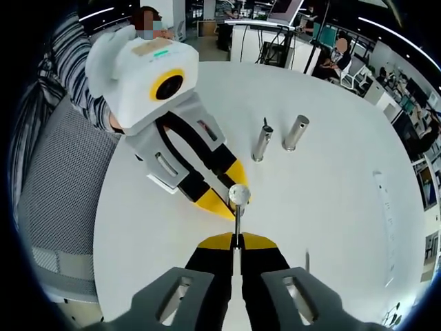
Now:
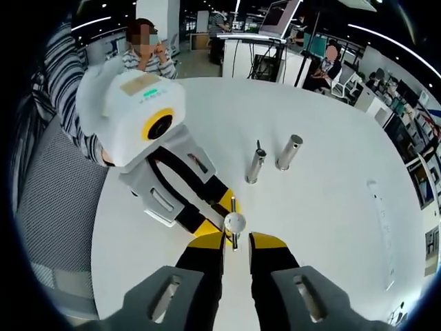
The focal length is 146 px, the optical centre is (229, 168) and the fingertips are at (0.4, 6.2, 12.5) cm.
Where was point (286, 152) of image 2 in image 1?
[293, 133]
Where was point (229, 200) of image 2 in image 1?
[237, 170]
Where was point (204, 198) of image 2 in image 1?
[211, 168]
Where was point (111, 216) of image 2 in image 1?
[117, 189]
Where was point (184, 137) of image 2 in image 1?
[194, 104]
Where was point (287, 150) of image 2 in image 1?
[293, 131]
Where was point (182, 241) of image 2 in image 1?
[184, 214]
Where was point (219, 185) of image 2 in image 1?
[227, 154]
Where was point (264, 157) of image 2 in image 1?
[270, 133]
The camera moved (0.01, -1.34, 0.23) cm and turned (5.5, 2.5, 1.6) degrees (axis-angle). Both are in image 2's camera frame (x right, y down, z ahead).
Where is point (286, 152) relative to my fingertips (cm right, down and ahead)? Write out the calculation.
Match in image 1: (293, 133)
Lens distortion: small
Corrected for the turn = (293, 133) rotated by (-5.5, -2.5, -1.6) degrees = (284, 146)
Shift in y = 146 - 152 = -6 px, too small to triangulate
Depth by eye ≈ 20.6 cm
Right of the camera ≈ 8.6 cm
Down from the camera ≈ -2.5 cm
Offset = (right, down, depth) - fingertips = (8.6, -2.5, 20.6) - (0.4, 6.2, 12.5) = (8.2, -8.7, 8.1) cm
Would closing now pinch that exact spot? no
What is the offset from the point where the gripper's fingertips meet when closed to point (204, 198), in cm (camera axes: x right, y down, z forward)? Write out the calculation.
Match in image 1: (211, 168)
Lens distortion: too large to triangulate
Depth by eye ≈ 14.6 cm
Right of the camera = (x - centre x) * depth / focal length = (204 - 229) * 14.6 / 146 = -2.5 cm
Down from the camera = (y - centre y) * depth / focal length = (198 - 168) * 14.6 / 146 = 3.0 cm
Offset = (right, down, depth) - fingertips = (-2.5, 3.0, 14.6) - (0.4, 6.2, 12.5) = (-2.9, -3.2, 2.1) cm
Would closing now pinch that exact spot? no
